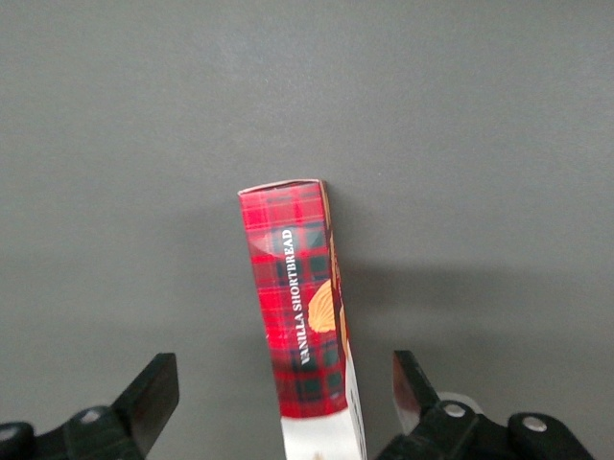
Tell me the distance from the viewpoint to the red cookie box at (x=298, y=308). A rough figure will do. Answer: 19 centimetres
